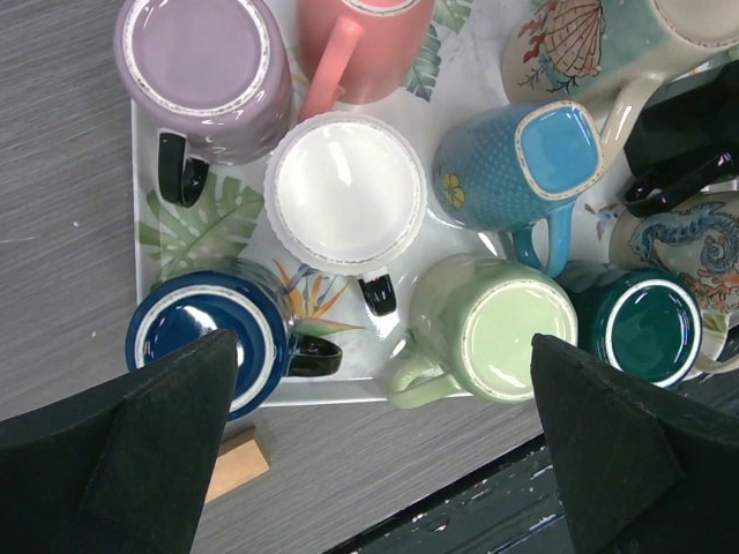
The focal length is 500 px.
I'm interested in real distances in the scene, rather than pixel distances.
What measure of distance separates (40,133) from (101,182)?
0.151 feet

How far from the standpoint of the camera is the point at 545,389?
13.3 cm

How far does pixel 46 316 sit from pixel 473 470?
32.6 cm

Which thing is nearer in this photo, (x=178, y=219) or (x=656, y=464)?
(x=656, y=464)

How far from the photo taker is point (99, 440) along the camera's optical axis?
0.081m

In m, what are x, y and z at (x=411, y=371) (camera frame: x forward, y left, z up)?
(0.354, -0.030, -0.067)

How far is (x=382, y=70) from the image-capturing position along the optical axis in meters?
0.297

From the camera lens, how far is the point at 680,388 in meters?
0.411

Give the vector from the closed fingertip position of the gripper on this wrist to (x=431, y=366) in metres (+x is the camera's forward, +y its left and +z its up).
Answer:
(0.201, -0.040, -0.044)

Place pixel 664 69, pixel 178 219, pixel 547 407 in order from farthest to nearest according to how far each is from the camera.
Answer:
1. pixel 178 219
2. pixel 664 69
3. pixel 547 407

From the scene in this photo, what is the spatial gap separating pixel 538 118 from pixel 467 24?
0.139 metres

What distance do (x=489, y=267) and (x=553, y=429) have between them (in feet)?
0.596

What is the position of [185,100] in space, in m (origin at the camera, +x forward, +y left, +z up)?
(0.252, 0.091, 0.088)

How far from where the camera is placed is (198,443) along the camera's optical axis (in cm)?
12.1

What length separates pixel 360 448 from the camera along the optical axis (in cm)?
37.2

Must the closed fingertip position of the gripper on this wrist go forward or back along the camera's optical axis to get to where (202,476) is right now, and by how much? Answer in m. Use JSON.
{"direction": "back", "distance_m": 0.026}

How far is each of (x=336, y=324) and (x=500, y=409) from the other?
14.8 cm

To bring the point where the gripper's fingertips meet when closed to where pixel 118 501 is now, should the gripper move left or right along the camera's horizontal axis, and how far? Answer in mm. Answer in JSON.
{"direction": "left", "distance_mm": 47}

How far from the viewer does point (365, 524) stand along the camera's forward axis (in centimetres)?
37.6

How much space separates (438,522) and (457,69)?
1.124ft

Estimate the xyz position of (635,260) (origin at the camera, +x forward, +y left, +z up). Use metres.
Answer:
(0.357, -0.196, 0.012)

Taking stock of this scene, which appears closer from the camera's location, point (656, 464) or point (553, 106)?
point (656, 464)

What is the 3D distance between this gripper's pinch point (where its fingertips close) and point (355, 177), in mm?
126

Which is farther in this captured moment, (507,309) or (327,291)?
(327,291)

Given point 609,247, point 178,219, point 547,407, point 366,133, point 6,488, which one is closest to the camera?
point 6,488

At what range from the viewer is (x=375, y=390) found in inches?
14.07

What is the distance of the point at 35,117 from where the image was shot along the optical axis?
323 millimetres
